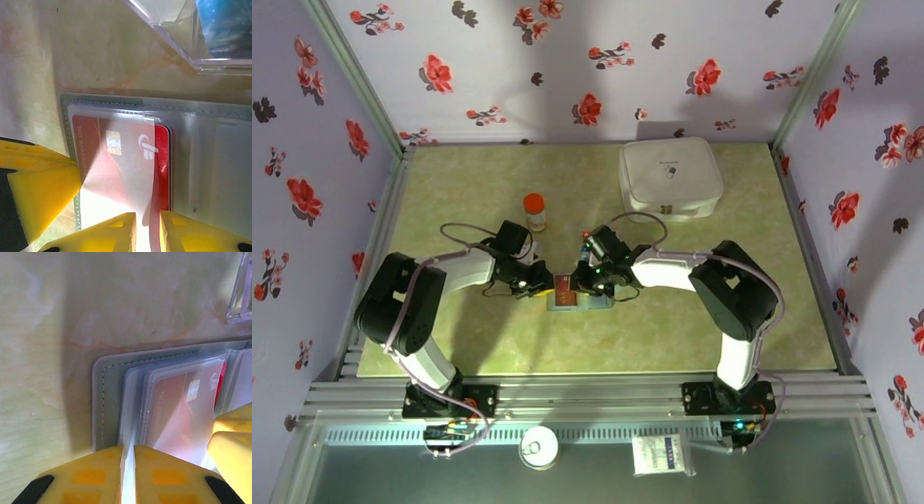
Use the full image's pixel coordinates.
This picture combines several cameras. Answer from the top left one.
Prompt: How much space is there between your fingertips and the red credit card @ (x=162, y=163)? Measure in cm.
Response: 2.7 cm

